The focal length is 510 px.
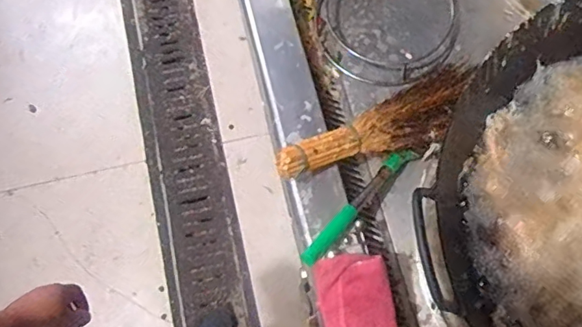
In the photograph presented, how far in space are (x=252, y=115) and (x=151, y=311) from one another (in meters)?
0.700

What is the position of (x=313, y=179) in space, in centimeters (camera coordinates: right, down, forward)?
(3.5, 2.5, 78.2)

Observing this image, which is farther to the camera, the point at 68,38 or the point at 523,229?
the point at 68,38

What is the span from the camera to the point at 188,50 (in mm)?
1830

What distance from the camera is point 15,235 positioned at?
159.9 centimetres

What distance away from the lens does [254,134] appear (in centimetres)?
169.8

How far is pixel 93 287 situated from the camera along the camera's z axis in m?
1.556

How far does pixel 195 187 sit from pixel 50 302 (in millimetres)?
974

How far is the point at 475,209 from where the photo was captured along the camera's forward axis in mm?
630

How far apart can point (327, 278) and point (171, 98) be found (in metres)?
1.225

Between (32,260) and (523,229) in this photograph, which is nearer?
(523,229)

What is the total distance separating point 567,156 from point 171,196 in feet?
4.088

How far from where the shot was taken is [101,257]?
159.4 cm

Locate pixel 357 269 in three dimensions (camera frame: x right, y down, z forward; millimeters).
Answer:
(89, 141, 675)

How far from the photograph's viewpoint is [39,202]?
1.652m

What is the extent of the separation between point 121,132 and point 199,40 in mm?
436

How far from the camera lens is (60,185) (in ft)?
5.494

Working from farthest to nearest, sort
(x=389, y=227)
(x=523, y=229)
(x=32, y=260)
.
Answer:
(x=32, y=260) → (x=389, y=227) → (x=523, y=229)

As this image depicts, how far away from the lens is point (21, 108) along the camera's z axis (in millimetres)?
1738

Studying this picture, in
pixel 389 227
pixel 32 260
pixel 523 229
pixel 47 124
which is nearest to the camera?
pixel 523 229

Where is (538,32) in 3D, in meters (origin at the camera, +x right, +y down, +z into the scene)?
(0.310, -0.164, 0.636)

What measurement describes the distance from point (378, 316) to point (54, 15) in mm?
1644

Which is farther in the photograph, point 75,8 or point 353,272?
point 75,8
